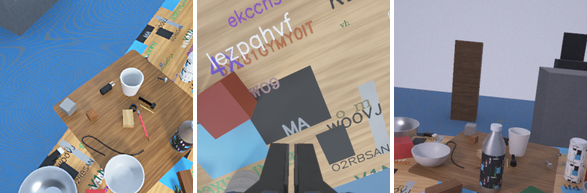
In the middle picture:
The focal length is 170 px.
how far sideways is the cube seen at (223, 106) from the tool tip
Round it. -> 7 centimeters left, more or less.
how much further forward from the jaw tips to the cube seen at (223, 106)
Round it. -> Around 8 centimeters forward.
